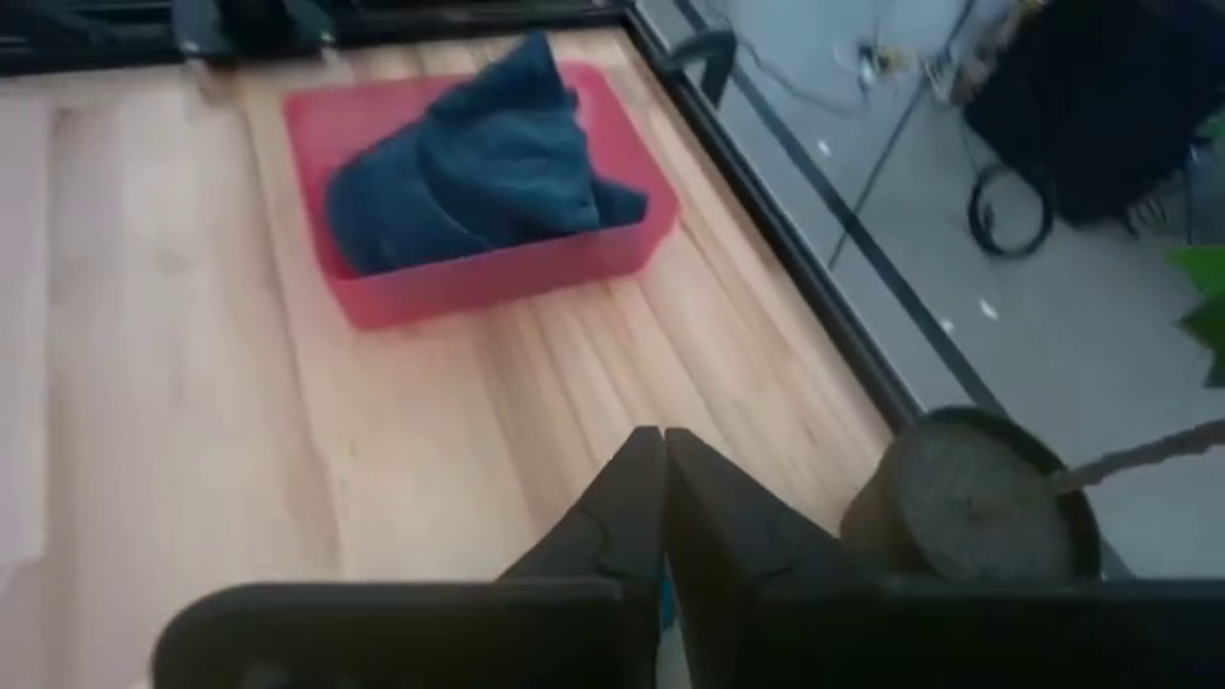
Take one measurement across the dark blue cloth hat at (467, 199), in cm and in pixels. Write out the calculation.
Real span ≈ 19.4 cm
Edges: (354, 271), (583, 128)
Span in pixels = √((583 − 354)² + (271 − 128)²) = 270 px
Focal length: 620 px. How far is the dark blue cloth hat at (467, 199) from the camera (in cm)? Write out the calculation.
Depth = focal length × real span ÷ span in pixels = 620 × 19.4 ÷ 270 = 44.5 cm
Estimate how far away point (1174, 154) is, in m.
1.846
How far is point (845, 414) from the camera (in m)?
0.464
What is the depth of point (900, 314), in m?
1.716
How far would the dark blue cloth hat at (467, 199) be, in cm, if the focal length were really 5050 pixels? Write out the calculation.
Depth = focal length × real span ÷ span in pixels = 5050 × 19.4 ÷ 270 = 362.9 cm
